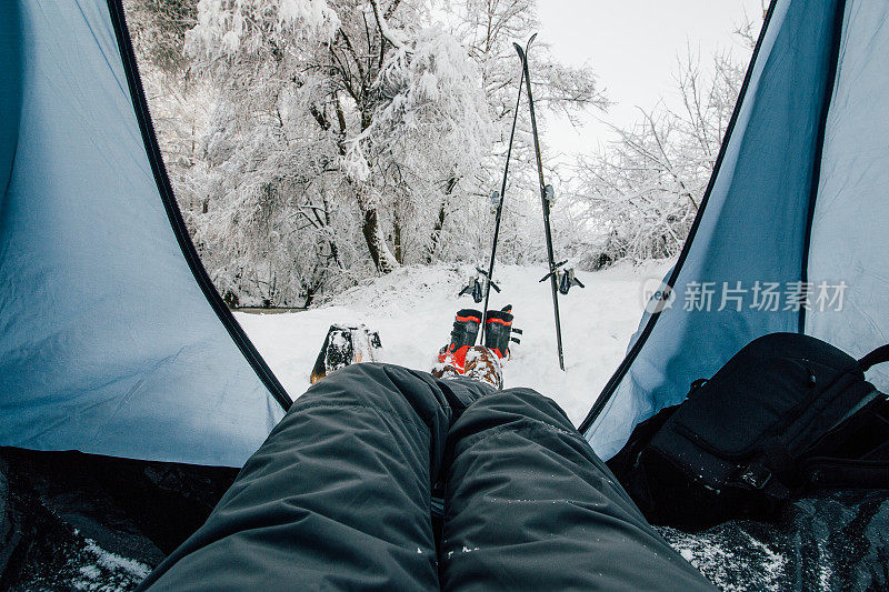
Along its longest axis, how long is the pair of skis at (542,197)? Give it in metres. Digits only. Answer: 1.600
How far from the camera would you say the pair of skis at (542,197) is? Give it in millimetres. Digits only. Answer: 2337
